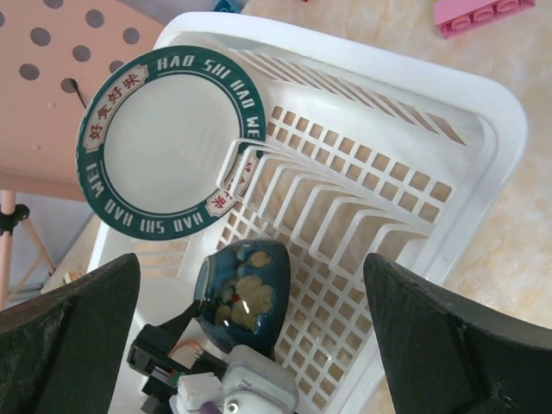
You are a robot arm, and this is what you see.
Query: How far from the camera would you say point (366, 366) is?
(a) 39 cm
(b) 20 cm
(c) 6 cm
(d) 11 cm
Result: (b) 20 cm
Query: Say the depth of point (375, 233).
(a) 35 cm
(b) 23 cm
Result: (a) 35 cm
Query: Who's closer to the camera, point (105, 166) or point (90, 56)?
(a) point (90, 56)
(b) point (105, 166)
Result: (b) point (105, 166)
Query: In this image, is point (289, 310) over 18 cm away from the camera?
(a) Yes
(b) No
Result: (a) Yes
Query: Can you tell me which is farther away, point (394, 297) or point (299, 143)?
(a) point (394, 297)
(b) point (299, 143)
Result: (b) point (299, 143)
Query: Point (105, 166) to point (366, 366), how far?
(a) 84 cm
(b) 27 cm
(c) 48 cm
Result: (b) 27 cm
